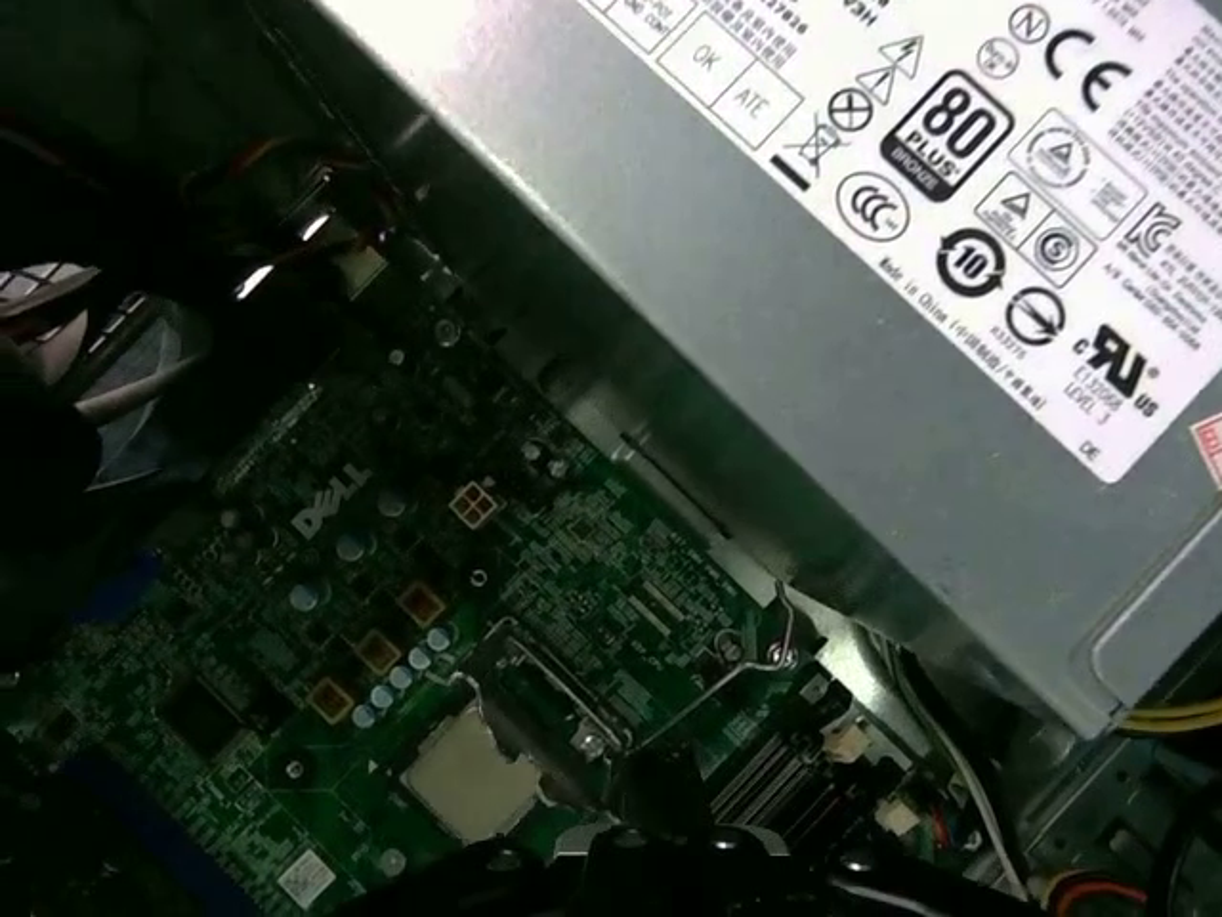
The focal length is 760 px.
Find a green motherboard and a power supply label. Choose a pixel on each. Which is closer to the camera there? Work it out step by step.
Green motherboard: pixel (422, 612), depth ≈ 20.8 cm
Power supply label: pixel (1016, 157), depth ≈ 7.4 cm
Comparison: 7.4 < 20.8
Closer to the camera: power supply label
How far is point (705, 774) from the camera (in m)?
0.209
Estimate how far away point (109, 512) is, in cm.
15.8
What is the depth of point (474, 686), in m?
0.207
